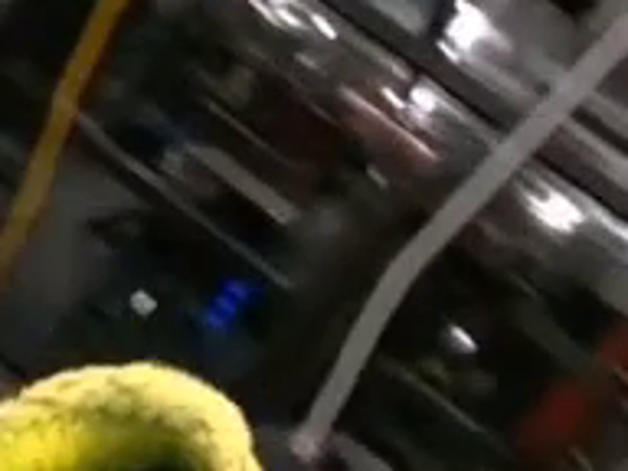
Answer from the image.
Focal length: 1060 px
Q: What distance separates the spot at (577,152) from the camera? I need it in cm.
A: 342
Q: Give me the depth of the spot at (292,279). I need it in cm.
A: 337
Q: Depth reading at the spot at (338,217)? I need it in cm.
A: 337
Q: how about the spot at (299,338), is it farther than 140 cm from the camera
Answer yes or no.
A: yes
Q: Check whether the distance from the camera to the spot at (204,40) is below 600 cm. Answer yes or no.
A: yes
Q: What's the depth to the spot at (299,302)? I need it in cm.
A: 337
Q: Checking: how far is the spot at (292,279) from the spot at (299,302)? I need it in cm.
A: 7
